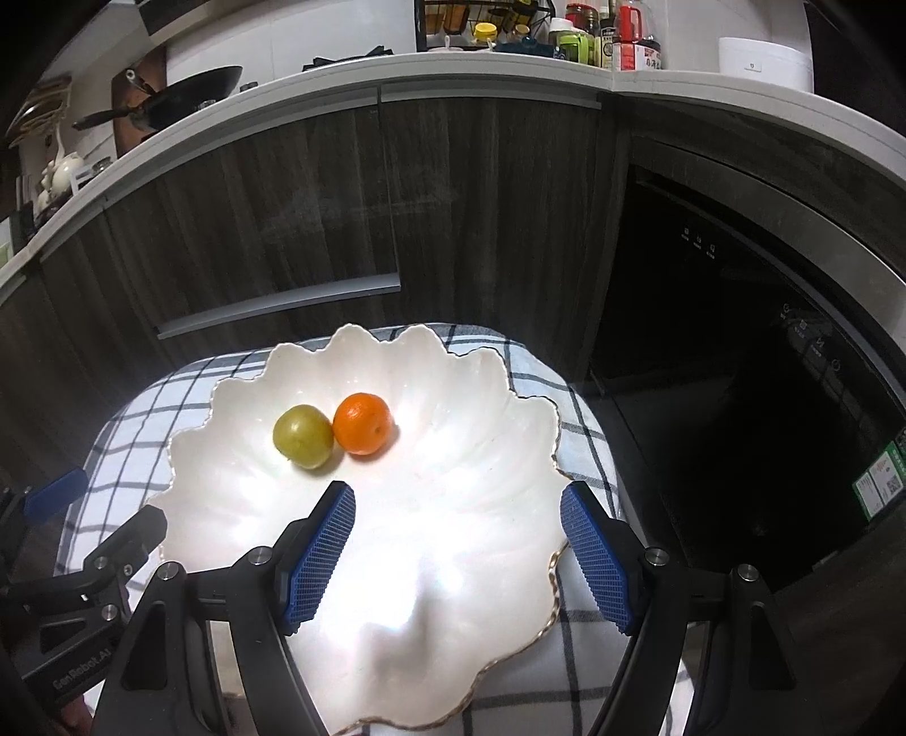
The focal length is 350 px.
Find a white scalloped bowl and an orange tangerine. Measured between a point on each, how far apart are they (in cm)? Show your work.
White scalloped bowl: at (238, 492), depth ≈ 22.7 cm
Orange tangerine: at (362, 423), depth ≈ 24.3 cm
Offset across the image ≈ 11.9 cm
Depth offset = 24.3 - 22.7 = 1.6 cm
Total distance = sqrt(offset across the image^2 + depth offset^2) = sqrt(11.9^2 + 1.6^2) = 12.0 cm
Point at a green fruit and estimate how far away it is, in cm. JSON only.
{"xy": [302, 436], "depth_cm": 23.6}
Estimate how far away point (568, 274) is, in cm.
63.7
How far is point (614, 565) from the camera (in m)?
0.066
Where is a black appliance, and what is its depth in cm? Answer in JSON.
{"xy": [736, 339], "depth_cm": 31.7}
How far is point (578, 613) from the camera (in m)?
0.168
